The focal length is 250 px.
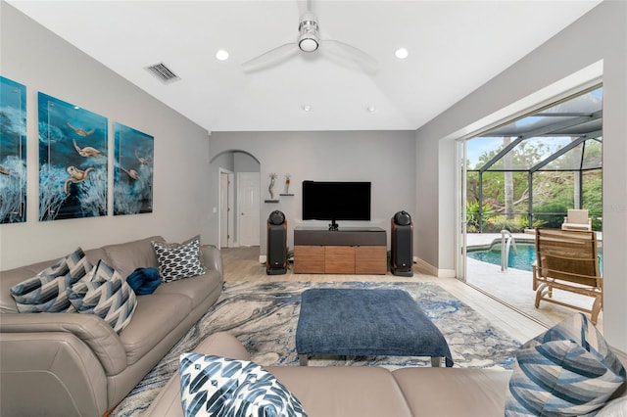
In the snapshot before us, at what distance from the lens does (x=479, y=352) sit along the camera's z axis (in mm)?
2053

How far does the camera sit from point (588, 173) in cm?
303

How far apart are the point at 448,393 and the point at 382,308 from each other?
973mm

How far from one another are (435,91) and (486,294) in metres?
2.80

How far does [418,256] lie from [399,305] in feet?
10.2

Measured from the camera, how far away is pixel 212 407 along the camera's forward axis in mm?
577

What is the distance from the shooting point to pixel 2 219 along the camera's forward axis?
1.77m

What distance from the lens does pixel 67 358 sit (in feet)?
4.06

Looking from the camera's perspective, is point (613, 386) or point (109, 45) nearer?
point (613, 386)

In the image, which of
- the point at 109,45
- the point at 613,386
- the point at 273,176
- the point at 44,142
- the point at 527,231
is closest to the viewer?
the point at 613,386

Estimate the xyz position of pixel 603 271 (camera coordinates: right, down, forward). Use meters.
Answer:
(2.02, 0.44, 1.77)

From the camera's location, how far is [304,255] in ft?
14.5

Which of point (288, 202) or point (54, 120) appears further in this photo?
point (288, 202)

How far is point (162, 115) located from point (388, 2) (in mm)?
3071

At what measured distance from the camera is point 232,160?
661 cm

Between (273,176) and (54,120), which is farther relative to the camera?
(273,176)

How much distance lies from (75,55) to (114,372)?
268 cm

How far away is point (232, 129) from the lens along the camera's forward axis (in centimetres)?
493

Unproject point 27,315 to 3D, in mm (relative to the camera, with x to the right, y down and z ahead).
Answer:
(-1473, 553, 1312)

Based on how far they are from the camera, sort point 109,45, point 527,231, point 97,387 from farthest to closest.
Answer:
1. point 527,231
2. point 109,45
3. point 97,387

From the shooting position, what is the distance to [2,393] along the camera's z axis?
1.29 m

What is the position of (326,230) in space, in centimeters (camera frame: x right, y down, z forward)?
(23, 39, 448)

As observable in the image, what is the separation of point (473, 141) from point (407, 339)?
3.89 metres
